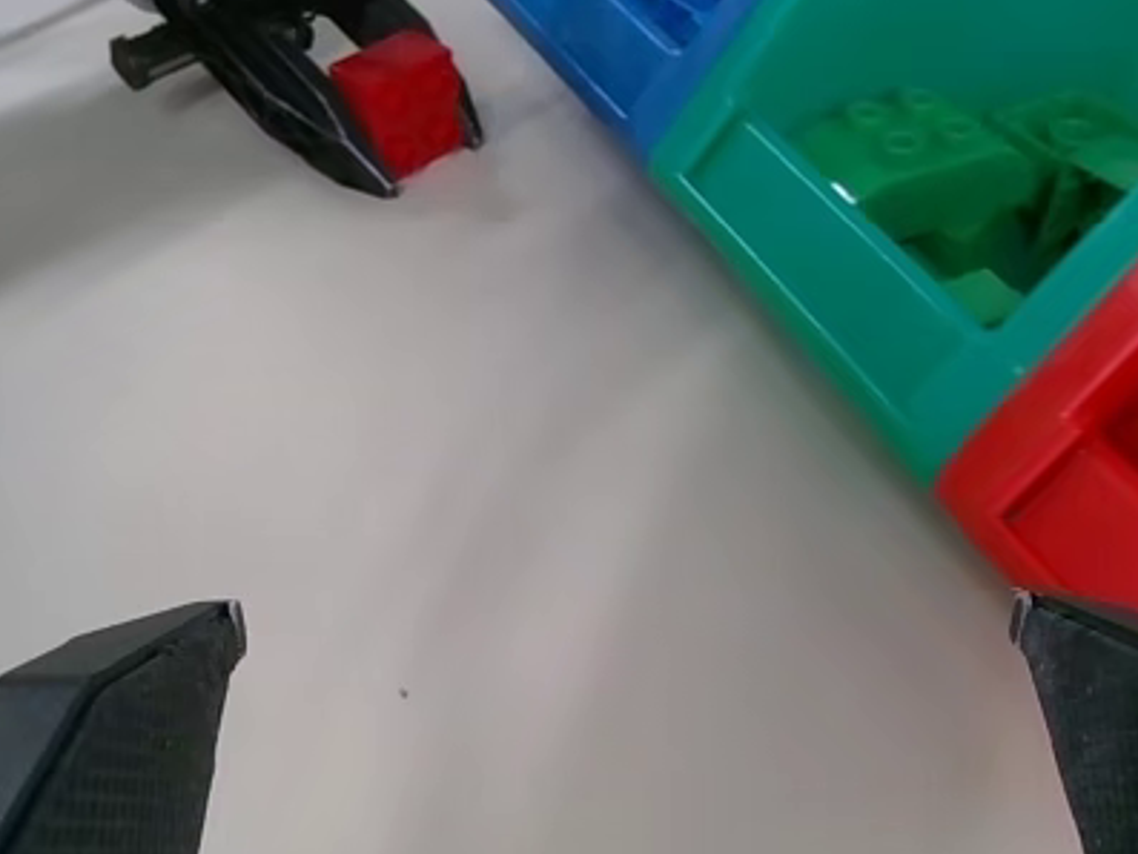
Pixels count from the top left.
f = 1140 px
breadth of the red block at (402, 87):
1.2 inches
